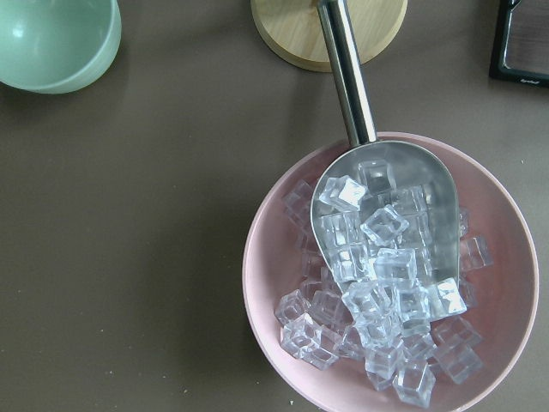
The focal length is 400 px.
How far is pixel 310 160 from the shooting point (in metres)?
0.281

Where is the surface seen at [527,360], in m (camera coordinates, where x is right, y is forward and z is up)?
(0.223, 0.350, -0.138)

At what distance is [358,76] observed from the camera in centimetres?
25.2

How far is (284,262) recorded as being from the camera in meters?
0.342

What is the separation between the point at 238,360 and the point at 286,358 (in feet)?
0.303

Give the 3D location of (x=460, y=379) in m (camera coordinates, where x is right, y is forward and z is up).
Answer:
(0.130, 0.279, -0.124)

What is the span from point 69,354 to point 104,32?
0.314 m

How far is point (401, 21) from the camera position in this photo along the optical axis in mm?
376

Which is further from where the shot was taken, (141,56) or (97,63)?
(141,56)

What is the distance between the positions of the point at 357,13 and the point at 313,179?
7.10 inches

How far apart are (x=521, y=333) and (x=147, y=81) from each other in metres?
0.383

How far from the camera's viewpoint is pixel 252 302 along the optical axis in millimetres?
280

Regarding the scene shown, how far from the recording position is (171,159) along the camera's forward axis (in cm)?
38.7

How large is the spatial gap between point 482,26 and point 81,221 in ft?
1.412

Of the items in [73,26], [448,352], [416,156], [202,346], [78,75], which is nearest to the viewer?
[416,156]

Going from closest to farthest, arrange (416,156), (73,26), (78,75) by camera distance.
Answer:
1. (416,156)
2. (78,75)
3. (73,26)

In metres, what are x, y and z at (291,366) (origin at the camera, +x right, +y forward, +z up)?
(0.011, 0.286, -0.117)

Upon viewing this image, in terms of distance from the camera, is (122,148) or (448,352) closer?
(448,352)

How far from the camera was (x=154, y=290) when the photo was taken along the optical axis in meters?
0.377

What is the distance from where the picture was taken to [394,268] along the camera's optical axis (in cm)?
26.5

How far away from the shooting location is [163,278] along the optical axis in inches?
14.88

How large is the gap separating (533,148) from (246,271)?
291 mm

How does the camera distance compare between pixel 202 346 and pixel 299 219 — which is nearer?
pixel 299 219
